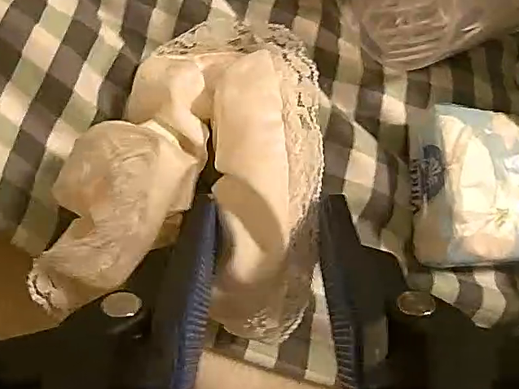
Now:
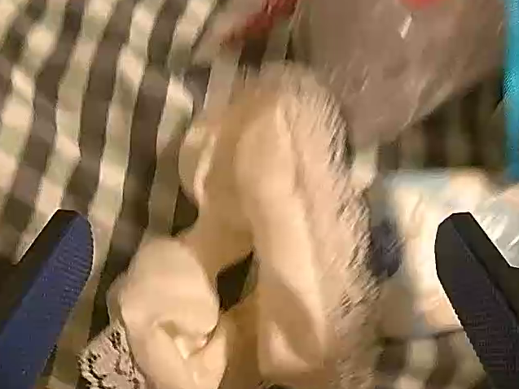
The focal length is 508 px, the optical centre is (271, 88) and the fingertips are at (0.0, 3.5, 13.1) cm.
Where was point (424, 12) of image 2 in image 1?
out of view
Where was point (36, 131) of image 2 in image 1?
[80, 21]
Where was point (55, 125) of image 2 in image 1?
[99, 19]
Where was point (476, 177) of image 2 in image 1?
[505, 115]
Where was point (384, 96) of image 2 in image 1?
[418, 31]
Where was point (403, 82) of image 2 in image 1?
[438, 19]
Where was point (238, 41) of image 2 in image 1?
out of view
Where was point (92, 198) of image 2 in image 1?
[130, 90]
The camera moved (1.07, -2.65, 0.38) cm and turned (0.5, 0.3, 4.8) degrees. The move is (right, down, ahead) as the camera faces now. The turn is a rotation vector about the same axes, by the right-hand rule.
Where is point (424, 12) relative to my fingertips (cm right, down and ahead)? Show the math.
Same point in image 1: out of view, so can't triangulate
Depth by eye ~ 15.0 cm
Right of the camera ~ 4.7 cm
Down from the camera ~ -2.3 cm
Offset = (right, down, depth) - fingertips = (4.7, -2.3, 15.0) - (0.0, 3.5, 13.1) = (4.7, -5.8, 1.9) cm
Between the fingers? no
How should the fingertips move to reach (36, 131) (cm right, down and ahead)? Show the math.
Same point in image 1: (80, 21)
Lens distortion: large, but it has little effect on this depth
With the camera's turn undone = (80, 21) rotated by (-0.5, -0.3, -4.8) degrees = (72, 42)
Parallax in y = 42 - 131 = -89 px
Pixels from centre = 42 - 88 = -46 px
Depth = (focal length * move down - pixels from centre * move ahead) / parallax = (508 * (-2.65) - (-46) * 0.38) / (-89) = (-1346.2 - (-17.48)) / (-89) = -1328.72 / (-89) = 14.9 cm
Right of the camera ~ -7.5 cm
Down from the camera ~ 1.4 cm
Offset = (right, down, depth) - fingertips = (-7.5, 1.4, 14.9) - (0.0, 3.5, 13.1) = (-7.5, -2.1, 1.8) cm
Between the fingers? no
